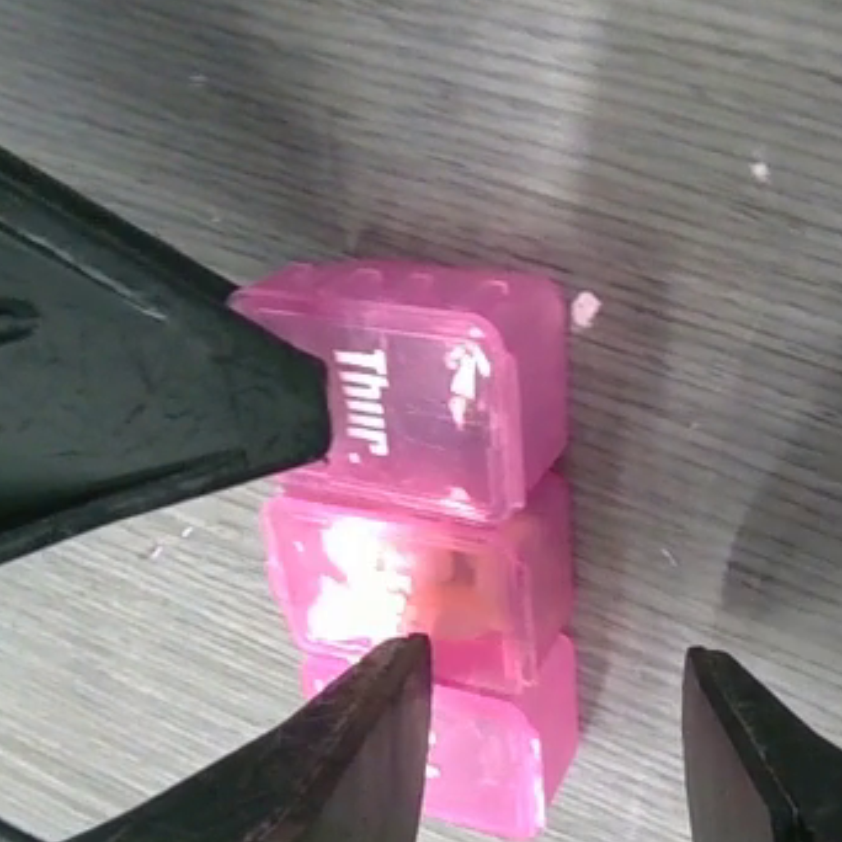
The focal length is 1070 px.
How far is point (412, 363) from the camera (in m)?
0.125
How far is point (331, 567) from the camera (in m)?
0.148
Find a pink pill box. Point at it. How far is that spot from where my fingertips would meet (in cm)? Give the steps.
Where the fingertips would meet: pixel (548, 666), depth: about 14.9 cm
Pink pill box: pixel (377, 572), depth: about 14.6 cm
Forward = object depth - fingertip depth = 14.6 - 14.9 = -0.3 cm
Right of the fingertips: about -2.3 cm
Down from the fingertips: about -1.3 cm
Straight-line distance = sqrt(forward^2 + right^2 + down^2) = sqrt((-0.3)^2 + (-2.3)^2 + (-1.3)^2) = 2.7 cm
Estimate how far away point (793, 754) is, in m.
0.100
